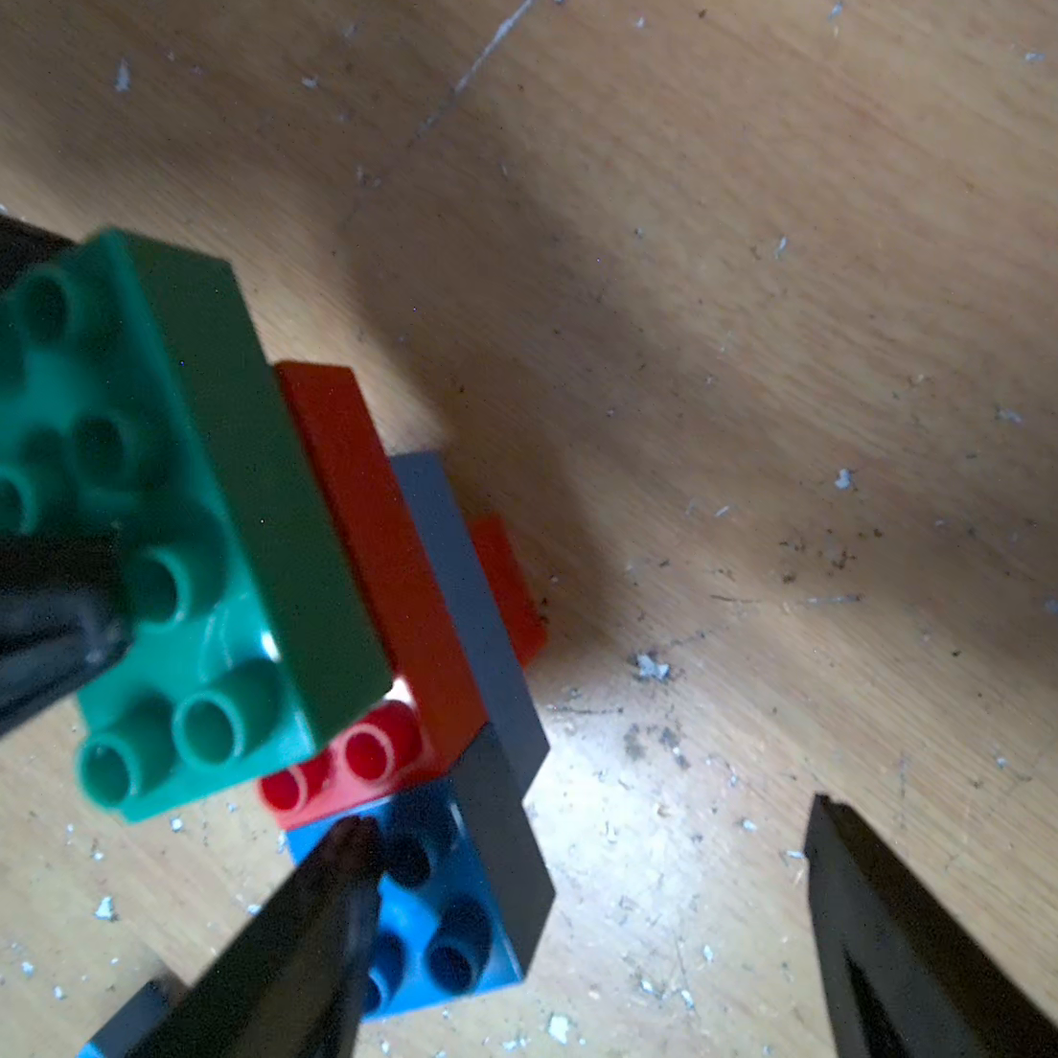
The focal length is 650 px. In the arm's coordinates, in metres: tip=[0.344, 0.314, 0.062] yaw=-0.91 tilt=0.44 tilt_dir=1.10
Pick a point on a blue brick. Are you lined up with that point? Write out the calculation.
Blue brick: at (468, 892)
Spot straight below the gripper: (623, 702)
Offset right in the image ≈ -0.016 m
Offset up in the image ≈ -0.006 m
Image right, in the arm's axes = (cos(yaw), sin(yaw)) = (cos(-0.91), sin(-0.91)) = (0.614, -0.790)
Image up, in the arm's axes = (-sin(yaw), cos(yaw)) = (0.790, 0.614)
Move = offset right · image right + offset up · image up = -0.016 · (0.614, -0.790) + (-0.006) · (0.790, 0.614) = (-0.015, 0.009) m
New position = tip + move = (0.344, 0.314) + (-0.015, 0.009) = (0.329, 0.323) m
Distance to move = √((-0.015)² + 0.009²) = 0.017 m
Lined up (within 0.02 m)? 0.017 < 0.02, so yes
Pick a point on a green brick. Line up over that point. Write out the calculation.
Green brick: at (110, 384)
Spot straight below the gripper: (623, 702)
Offset right in the image ≈ -0.051 m
Offset up in the image ≈ 0.061 m
Image right, in the arm's axes = (cos(yaw), sin(yaw)) = (cos(-0.91), sin(-0.91)) = (0.614, -0.790)
Image up, in the arm's axes = (-sin(yaw), cos(yaw)) = (0.790, 0.614)
Move = offset right · image right + offset up · image up = -0.051 · (0.614, -0.790) + 0.061 · (0.790, 0.614) = (0.017, 0.078) m
New position = tip + move = (0.344, 0.314) + (0.017, 0.078) = (0.361, 0.392) m
Distance to move = √(0.017² + 0.078²) = 0.080 m
Lined up before moving (within 0.02 m)? 0.080 ≥ 0.02, so no
